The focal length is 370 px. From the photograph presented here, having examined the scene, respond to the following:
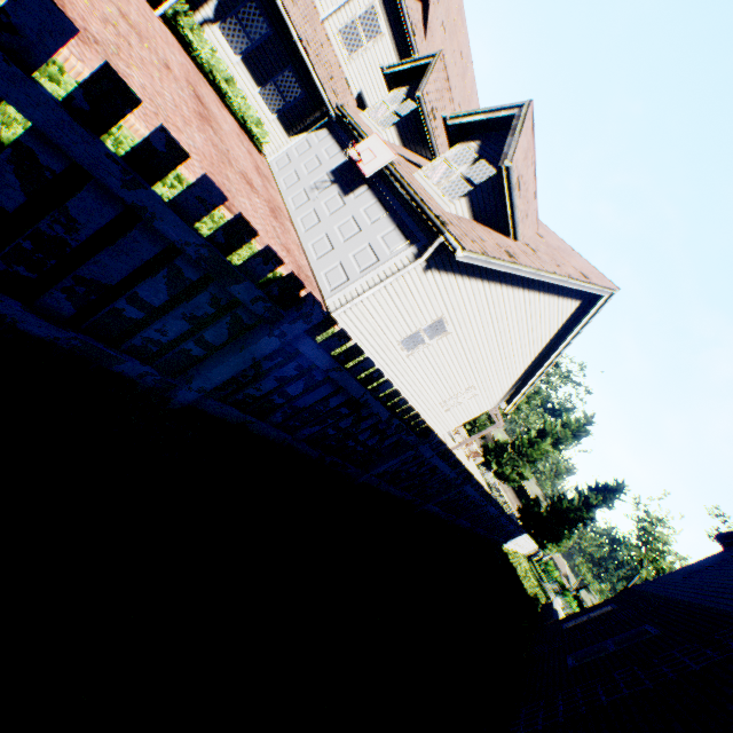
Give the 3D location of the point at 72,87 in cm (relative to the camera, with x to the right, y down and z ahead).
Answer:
(-309, -293, 385)

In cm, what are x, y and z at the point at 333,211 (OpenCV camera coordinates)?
(-101, -481, 1137)

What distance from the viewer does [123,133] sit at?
4270 mm

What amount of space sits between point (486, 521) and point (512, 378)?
6589 millimetres

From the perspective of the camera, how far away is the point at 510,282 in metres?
10.4

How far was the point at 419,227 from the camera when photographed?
941 centimetres

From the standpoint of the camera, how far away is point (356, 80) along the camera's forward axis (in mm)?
14078

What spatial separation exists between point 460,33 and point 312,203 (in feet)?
44.9

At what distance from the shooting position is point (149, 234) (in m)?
1.57

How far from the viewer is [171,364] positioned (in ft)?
7.09

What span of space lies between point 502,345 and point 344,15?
1255cm

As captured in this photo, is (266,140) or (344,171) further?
(266,140)

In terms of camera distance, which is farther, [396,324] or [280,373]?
[396,324]

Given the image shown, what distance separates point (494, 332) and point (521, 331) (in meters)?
1.25

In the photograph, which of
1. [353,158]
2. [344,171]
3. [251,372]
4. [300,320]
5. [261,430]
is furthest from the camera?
[344,171]

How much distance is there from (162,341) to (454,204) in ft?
30.3

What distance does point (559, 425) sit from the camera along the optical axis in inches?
1602

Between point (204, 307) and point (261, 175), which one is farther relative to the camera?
point (261, 175)

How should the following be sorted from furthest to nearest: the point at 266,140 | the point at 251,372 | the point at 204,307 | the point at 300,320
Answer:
the point at 266,140, the point at 251,372, the point at 300,320, the point at 204,307

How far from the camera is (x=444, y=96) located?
12789 millimetres

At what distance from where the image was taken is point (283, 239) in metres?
9.51

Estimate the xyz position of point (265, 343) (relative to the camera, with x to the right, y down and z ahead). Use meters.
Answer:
(-0.60, -0.14, 2.16)

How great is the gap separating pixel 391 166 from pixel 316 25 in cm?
647
